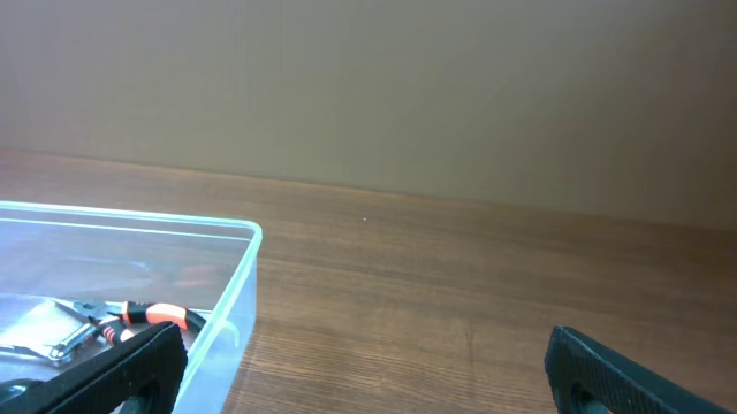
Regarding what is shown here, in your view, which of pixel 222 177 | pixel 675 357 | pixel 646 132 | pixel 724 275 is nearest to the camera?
pixel 675 357

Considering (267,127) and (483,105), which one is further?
(267,127)

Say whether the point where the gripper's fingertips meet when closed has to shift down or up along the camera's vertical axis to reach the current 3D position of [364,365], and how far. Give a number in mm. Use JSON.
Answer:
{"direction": "down", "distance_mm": 100}

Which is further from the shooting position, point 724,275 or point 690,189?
point 690,189

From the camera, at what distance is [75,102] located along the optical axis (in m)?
0.646

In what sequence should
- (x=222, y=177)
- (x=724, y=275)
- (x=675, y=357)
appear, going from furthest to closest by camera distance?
(x=222, y=177)
(x=724, y=275)
(x=675, y=357)

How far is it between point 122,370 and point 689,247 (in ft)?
2.291

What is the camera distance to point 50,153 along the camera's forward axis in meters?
0.691

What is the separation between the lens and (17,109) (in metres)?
0.669

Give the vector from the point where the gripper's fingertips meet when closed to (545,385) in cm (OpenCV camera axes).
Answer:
(15.1, 11.5, 21.4)

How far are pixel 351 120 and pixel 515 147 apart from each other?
26.0 cm

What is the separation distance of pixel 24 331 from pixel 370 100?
0.481 m

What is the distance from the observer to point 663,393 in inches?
2.41

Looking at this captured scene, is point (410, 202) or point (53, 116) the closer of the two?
point (410, 202)

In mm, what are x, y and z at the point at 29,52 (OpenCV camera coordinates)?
(-558, -256, 616)

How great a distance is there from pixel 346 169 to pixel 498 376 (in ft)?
1.336

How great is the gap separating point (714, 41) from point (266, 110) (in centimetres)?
63.1

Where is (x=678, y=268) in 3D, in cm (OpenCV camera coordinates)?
(41.2, 8.2, 48.5)

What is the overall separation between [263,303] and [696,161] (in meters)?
0.645

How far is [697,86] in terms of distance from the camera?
0.509 meters

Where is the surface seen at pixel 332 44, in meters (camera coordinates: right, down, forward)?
(-0.048, -0.238, 0.548)

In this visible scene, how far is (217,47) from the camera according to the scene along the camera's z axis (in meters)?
0.572

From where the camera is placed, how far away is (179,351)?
0.092m

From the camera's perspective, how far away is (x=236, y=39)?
1.846 ft

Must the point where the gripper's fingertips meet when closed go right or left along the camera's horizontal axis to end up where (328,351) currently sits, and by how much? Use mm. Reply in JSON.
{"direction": "left", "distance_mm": 31}

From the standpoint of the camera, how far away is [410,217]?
0.562 m

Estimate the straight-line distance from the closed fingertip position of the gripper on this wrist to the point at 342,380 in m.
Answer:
0.233
